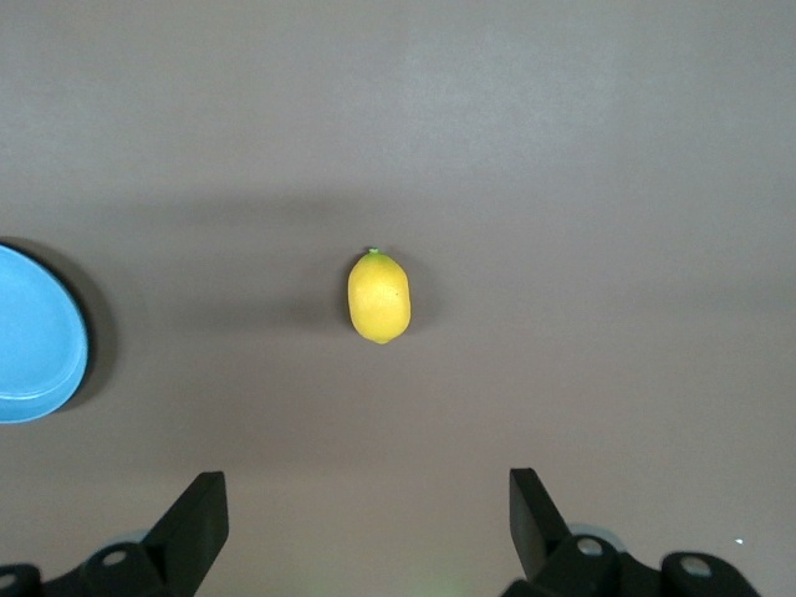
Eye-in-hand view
**Is the 4 centimeters finger gap too small to fit the lemon? (yes/no)**
yes

**right or left: to end up in the horizontal centre of the frame, which way does the blue plate near column 42, row 326 move?**
right

**Seen in the photo, is the blue plate near column 42, row 326 positioned left or right of the lemon?**
left

